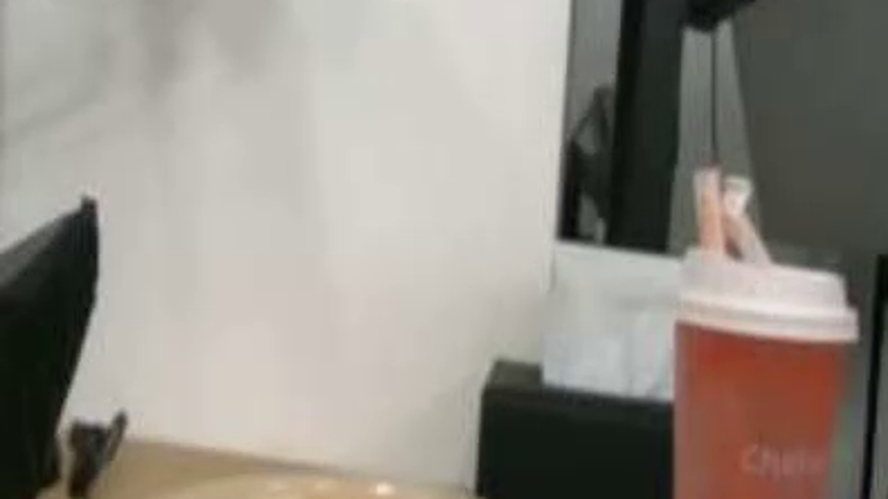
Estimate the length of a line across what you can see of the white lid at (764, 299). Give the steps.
Real span ≈ 7.8 cm
Edge pixels: (681, 285), (856, 315)
Span in the image = √((856 − 681)² + (315 − 285)²) = 178 px
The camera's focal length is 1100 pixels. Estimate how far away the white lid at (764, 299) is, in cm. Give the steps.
Depth = focal length × real span ÷ span in the image = 1100 × 7.8 ÷ 178 = 48.2 cm
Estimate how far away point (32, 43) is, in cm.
102.1
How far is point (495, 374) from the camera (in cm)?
86.2
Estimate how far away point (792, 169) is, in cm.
217.4
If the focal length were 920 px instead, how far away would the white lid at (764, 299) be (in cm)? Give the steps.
Depth = focal length × real span ÷ span in the image = 920 × 7.8 ÷ 178 = 40.3 cm
